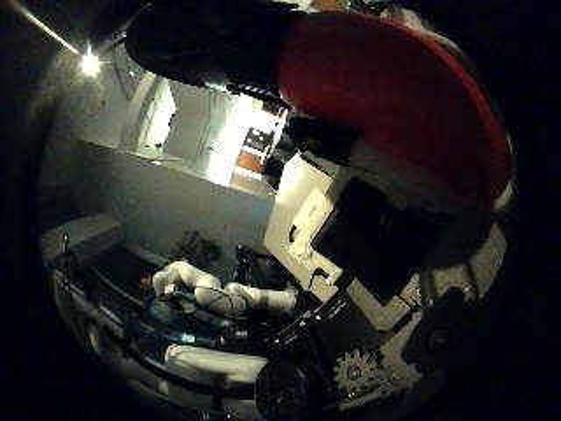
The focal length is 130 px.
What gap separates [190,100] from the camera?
103.30 inches

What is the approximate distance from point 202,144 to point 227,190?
9.258 feet

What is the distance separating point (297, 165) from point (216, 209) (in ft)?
5.430

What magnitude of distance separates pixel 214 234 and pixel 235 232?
37.7 centimetres

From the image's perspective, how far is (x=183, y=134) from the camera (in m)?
3.076

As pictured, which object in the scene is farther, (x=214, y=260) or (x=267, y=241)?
(x=214, y=260)

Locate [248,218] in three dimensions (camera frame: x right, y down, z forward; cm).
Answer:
(-54.0, 18.8, 229.0)

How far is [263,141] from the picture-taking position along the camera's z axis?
18.153 feet

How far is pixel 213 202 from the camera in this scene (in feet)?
6.782

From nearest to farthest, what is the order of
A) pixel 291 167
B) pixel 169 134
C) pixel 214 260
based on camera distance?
pixel 291 167 → pixel 214 260 → pixel 169 134

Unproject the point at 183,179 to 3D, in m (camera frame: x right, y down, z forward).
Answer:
(-1.553, -0.451, 1.848)

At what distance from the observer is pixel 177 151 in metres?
3.156

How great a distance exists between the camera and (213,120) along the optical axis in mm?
3533

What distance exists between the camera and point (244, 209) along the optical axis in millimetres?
2240

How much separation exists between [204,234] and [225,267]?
79.0cm

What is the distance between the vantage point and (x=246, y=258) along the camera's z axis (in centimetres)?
112.3

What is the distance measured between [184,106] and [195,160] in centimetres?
177.9

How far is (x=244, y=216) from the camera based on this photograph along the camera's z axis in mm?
2267

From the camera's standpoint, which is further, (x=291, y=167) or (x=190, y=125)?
(x=190, y=125)

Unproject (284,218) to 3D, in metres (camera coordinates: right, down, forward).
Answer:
(0.040, 0.074, 0.907)

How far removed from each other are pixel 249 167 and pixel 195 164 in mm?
2465

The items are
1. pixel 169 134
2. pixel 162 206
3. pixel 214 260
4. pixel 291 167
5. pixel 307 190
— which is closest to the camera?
pixel 307 190

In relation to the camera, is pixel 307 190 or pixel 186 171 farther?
pixel 186 171
